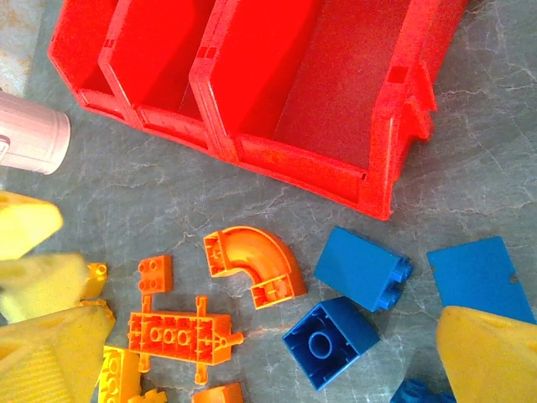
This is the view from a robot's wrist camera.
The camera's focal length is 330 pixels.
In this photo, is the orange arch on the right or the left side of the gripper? left
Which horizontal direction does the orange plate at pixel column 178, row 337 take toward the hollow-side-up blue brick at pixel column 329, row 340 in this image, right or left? right
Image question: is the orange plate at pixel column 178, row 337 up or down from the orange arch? down
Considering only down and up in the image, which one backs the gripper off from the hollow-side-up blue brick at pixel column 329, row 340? up
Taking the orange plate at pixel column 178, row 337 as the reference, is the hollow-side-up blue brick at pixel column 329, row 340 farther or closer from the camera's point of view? closer
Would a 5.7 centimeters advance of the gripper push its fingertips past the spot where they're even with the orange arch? no
